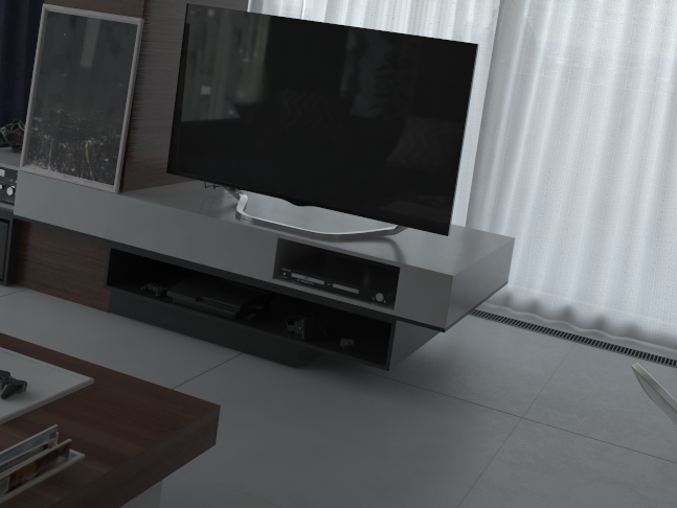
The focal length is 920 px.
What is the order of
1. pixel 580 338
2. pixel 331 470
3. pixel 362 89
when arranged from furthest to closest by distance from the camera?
pixel 580 338 → pixel 362 89 → pixel 331 470

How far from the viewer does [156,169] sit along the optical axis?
154 inches

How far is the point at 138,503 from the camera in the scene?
2.20m

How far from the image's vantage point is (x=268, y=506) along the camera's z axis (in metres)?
2.56

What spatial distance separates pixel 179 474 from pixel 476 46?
1.71m

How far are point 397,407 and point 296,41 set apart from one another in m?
1.40

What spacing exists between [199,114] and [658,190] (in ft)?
7.04

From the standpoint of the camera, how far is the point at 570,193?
445 centimetres

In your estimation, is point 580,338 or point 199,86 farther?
point 580,338

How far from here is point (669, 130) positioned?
4.18 meters

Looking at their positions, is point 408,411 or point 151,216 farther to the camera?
point 151,216

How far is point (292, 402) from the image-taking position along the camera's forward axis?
3.24 metres

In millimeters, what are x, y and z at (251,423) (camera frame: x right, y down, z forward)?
(-274, 532, 3036)

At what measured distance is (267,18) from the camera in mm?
3519

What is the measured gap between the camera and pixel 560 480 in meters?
2.94

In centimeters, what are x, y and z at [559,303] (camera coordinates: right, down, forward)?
(108, 24, 458)

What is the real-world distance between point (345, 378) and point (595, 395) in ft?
3.29

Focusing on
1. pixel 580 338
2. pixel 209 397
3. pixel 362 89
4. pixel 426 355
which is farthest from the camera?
pixel 580 338

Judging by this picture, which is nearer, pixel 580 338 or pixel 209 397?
pixel 209 397

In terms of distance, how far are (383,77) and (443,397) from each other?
46.9 inches

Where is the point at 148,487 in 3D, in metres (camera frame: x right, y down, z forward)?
(-0.41, 0.49, 2.08)

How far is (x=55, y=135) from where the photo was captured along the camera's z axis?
3.80 m

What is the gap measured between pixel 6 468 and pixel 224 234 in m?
1.79
